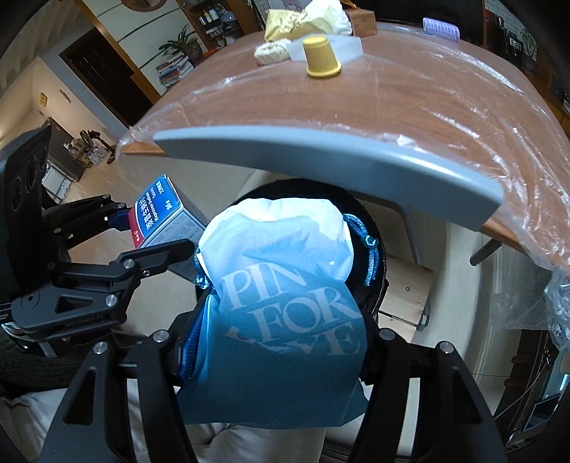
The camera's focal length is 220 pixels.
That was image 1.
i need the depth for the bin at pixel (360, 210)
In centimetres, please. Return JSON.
{"value_cm": 23}
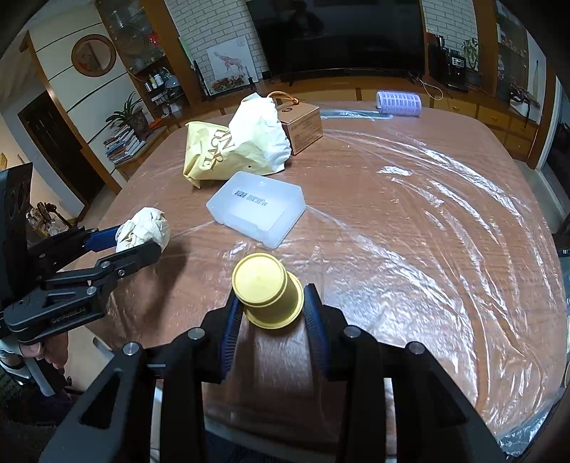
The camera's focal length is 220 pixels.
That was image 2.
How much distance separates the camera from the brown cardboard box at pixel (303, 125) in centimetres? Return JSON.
{"value_cm": 23}
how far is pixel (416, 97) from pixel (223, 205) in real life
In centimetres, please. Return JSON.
{"value_cm": 34}
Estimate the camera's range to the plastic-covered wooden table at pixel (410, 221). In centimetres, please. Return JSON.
{"value_cm": 17}
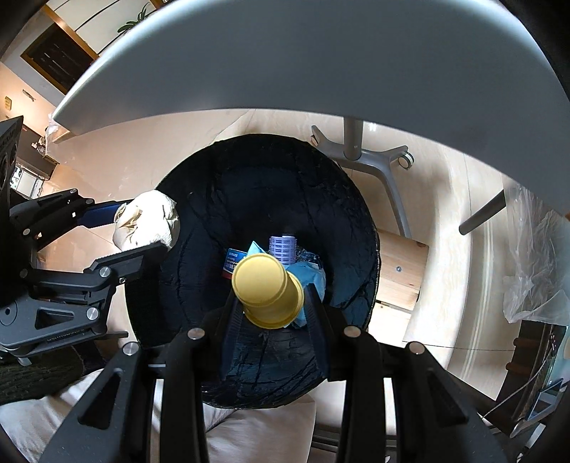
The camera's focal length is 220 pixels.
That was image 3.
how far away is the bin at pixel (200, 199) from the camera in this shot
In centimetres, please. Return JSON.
{"value_cm": 24}
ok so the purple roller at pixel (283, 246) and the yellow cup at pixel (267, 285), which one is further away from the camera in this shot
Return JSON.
{"value": "purple roller"}
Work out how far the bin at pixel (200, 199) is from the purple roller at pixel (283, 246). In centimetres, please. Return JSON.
{"value_cm": 14}
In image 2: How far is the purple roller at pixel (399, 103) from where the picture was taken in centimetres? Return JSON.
{"value_cm": 25}
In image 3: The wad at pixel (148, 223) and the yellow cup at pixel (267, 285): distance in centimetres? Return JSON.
{"value_cm": 9}
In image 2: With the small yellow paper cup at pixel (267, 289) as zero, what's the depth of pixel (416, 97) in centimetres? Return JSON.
{"value_cm": 15}
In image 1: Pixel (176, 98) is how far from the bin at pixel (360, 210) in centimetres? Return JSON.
{"value_cm": 33}
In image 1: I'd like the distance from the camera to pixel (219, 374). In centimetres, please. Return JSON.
{"value_cm": 6}
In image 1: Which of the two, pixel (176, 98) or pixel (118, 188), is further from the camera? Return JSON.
{"value": "pixel (118, 188)"}
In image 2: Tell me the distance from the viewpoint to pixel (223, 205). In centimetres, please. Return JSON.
{"value_cm": 20}
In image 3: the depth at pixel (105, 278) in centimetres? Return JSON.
{"value_cm": 9}
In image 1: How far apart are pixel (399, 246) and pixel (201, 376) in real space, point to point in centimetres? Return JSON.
{"value_cm": 92}
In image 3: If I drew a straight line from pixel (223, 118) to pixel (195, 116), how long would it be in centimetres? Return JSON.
{"value_cm": 21}
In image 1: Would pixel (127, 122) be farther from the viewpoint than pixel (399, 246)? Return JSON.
{"value": true}
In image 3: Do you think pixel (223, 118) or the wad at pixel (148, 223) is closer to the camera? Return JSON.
{"value": "wad at pixel (148, 223)"}
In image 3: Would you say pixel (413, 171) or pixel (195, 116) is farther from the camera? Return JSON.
{"value": "pixel (195, 116)"}
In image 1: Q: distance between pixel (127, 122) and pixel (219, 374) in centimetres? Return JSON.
{"value_cm": 372}
